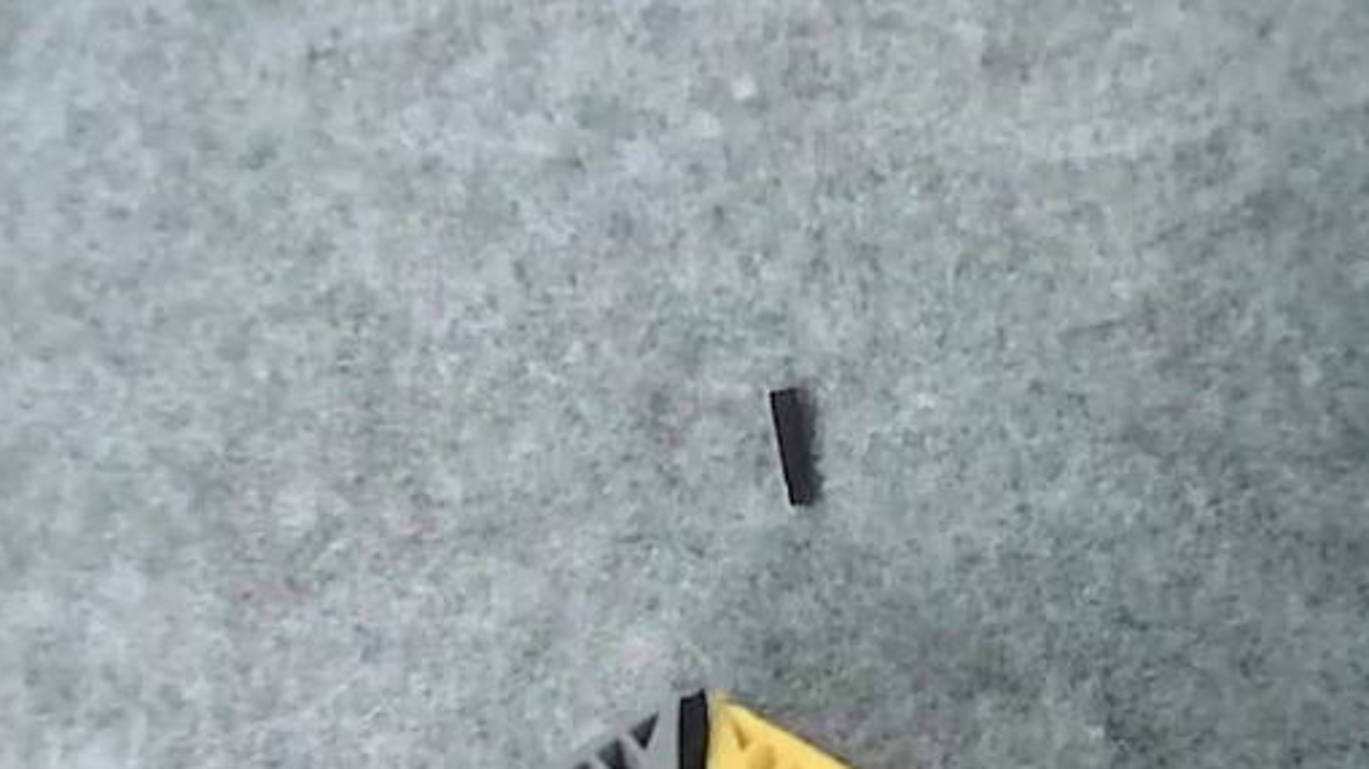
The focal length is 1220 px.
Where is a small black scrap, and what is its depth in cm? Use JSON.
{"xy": [794, 442], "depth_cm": 13.6}
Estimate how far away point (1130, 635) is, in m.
0.132
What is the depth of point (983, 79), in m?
0.138
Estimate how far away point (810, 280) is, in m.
0.138
